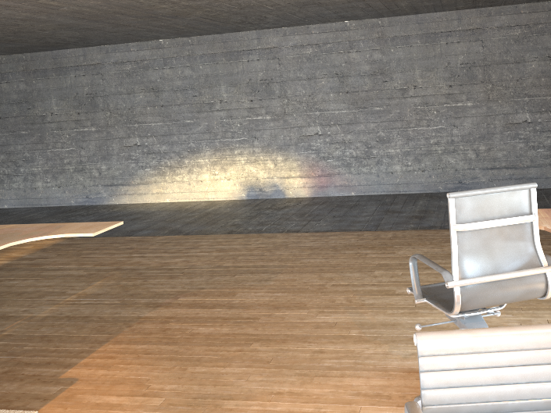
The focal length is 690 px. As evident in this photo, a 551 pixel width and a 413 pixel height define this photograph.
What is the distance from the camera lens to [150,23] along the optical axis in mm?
8494

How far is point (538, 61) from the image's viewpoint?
30.6 feet

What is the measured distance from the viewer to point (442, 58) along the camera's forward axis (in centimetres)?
965

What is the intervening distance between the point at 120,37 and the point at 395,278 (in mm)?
6299

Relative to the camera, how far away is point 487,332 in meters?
1.81

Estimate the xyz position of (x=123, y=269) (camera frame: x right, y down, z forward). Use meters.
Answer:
(-1.39, 0.57, 6.54)

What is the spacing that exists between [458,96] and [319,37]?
2215mm

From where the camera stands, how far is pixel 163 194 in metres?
11.2

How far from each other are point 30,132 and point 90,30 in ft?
11.7

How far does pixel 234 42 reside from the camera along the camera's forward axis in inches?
411

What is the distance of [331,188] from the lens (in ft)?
34.2

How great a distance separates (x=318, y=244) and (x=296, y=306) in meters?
1.93

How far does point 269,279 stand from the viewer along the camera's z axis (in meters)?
5.79

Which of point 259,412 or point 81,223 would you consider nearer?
point 259,412

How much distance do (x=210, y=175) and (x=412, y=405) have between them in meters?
9.28

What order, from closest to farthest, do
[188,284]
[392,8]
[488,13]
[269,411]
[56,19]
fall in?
[269,411]
[188,284]
[56,19]
[392,8]
[488,13]

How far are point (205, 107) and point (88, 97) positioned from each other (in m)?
2.05

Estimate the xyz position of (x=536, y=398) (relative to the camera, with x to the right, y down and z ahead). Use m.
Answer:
(0.66, 0.48, 1.81)

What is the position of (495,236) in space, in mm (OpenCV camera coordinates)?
(979, 134, 3107)

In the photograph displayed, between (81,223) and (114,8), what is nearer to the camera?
(81,223)

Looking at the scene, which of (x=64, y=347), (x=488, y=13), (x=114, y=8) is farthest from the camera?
(x=488, y=13)

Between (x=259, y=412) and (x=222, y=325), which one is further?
(x=222, y=325)

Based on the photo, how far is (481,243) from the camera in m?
3.09
